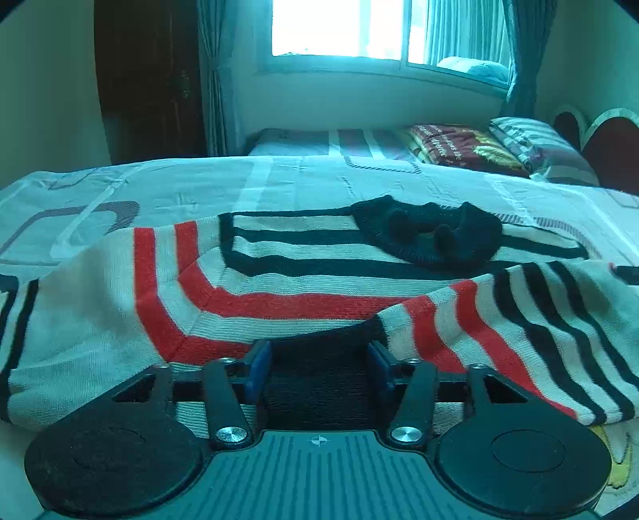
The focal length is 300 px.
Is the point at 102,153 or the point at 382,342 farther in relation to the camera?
the point at 102,153

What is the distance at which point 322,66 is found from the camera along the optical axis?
4.654 ft

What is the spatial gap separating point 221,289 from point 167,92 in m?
1.935

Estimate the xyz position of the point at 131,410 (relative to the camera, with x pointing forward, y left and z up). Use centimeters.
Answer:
(6.2, 5.0, -3.6)

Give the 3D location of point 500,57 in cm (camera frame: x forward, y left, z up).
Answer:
(179.2, -165.3, 201.8)

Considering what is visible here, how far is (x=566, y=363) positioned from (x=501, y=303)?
0.219ft

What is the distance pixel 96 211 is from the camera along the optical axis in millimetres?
289

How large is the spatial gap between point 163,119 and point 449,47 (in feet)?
8.485

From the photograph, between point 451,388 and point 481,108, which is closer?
point 451,388

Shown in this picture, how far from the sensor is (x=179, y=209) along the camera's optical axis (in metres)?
0.285

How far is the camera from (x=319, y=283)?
20.2cm

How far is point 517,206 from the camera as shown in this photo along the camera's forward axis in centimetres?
32.3

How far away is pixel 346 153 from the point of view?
129.6 cm

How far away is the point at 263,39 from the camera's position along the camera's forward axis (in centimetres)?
130.5

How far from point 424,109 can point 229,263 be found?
1.810m

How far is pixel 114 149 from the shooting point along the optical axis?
64.93 inches

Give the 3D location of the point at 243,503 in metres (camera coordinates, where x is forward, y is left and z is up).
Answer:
(0.042, 0.014, -0.042)

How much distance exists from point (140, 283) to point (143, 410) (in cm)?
15.4

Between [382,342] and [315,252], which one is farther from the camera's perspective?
[315,252]

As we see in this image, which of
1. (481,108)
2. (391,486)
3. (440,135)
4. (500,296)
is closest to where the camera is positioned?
(391,486)

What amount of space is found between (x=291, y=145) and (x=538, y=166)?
3.974 ft

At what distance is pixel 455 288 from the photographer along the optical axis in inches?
6.99

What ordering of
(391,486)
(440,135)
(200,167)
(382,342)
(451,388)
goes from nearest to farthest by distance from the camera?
(391,486), (451,388), (382,342), (200,167), (440,135)
